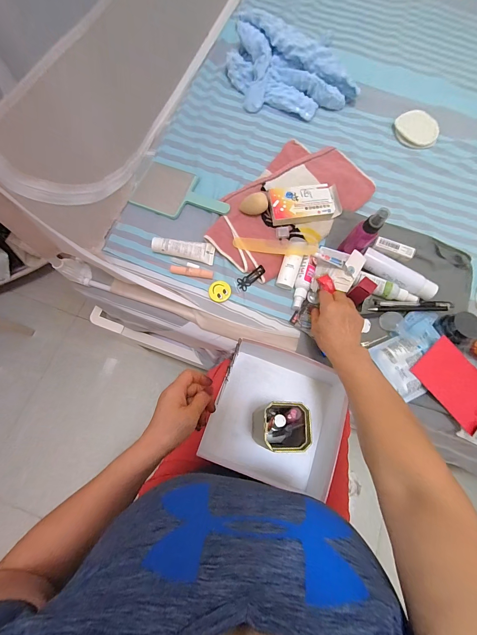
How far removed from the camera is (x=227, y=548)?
0.227 m

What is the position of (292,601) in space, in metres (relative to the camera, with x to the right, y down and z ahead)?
(0.039, 0.204, 0.199)

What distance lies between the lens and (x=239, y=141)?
2.097 ft

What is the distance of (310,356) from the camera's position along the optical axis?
508 mm

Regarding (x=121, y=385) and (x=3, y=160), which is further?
(x=121, y=385)

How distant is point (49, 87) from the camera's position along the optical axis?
38.8cm

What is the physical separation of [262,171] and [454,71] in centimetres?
61.9

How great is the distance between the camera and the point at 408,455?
0.977ft

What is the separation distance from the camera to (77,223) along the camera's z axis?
21.52 inches

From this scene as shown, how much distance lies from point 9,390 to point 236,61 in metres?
1.202

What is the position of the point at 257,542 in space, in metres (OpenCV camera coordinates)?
(0.016, 0.192, 0.236)

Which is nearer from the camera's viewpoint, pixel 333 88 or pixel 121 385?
pixel 333 88

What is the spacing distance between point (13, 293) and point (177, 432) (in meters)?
1.050

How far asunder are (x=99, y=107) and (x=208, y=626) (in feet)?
2.246

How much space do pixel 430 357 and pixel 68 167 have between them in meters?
0.687

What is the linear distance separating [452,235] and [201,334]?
0.575 metres

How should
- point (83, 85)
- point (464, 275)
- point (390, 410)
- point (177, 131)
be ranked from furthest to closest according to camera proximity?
point (177, 131)
point (464, 275)
point (83, 85)
point (390, 410)

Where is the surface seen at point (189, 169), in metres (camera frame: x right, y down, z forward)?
(-0.109, -0.330, 0.617)

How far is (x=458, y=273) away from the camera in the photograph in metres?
0.544

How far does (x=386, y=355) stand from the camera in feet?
1.585

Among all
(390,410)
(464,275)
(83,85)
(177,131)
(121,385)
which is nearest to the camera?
(390,410)

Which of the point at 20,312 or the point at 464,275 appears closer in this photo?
the point at 464,275

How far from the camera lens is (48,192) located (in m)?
0.434
